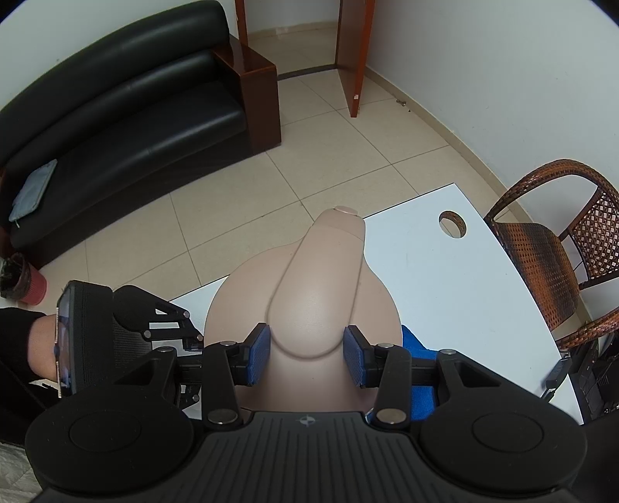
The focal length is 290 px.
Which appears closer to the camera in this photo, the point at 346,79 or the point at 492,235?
the point at 492,235

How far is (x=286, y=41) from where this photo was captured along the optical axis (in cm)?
240.9

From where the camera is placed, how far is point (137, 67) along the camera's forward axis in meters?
1.135

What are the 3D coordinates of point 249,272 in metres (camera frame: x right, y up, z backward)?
(-0.037, -0.006, -0.190)

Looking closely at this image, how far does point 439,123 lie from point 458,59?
1.701 feet

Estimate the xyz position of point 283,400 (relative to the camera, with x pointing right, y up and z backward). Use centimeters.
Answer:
(-1.2, -7.3, -14.4)

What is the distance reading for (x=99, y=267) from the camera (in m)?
1.283

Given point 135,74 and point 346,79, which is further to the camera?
point 346,79

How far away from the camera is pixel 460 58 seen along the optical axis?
1.240 meters

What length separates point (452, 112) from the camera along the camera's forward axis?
1569 millimetres

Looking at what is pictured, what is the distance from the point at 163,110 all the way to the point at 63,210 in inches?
29.97

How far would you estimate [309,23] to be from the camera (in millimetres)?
2542

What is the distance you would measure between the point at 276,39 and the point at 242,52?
179.4cm

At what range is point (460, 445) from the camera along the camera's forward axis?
0.042 meters

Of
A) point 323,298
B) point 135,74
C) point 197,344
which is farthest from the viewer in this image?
point 135,74

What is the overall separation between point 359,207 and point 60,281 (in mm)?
1784

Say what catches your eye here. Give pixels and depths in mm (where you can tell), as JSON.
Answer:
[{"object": "blue cloth", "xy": [423, 402], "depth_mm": 316}, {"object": "red bin", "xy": [23, 282]}, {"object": "black sofa", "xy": [116, 116], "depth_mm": 1245}, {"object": "wicker chair", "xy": [561, 251]}]

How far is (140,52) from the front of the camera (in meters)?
1.067
